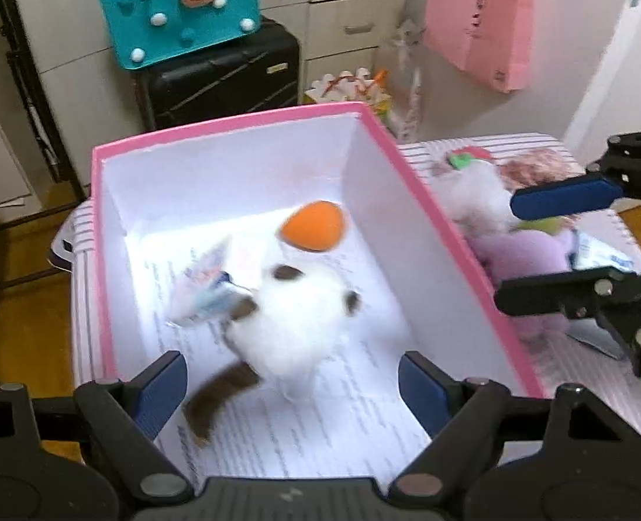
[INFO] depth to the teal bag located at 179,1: 655 mm
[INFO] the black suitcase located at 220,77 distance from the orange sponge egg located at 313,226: 601 mm
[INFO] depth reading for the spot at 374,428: 282 mm
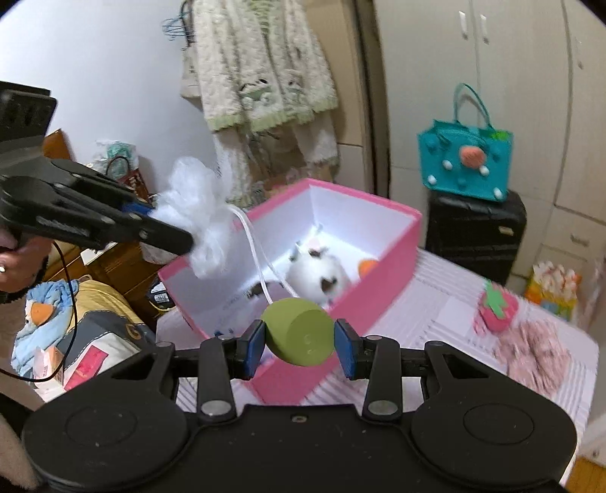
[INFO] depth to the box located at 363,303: 290 mm
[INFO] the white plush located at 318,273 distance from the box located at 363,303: 73 mm
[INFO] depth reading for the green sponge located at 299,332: 136 mm
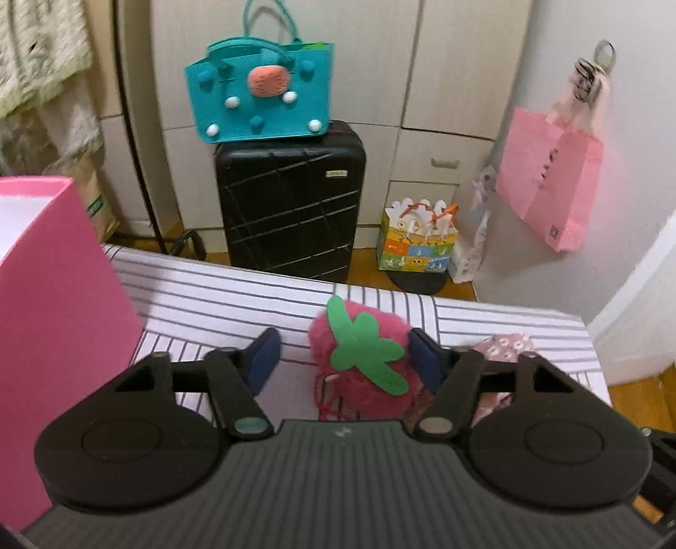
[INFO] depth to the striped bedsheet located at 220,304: 193 mm
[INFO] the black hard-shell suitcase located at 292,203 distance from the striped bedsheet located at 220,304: 553 mm
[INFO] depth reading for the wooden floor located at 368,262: 1149 mm
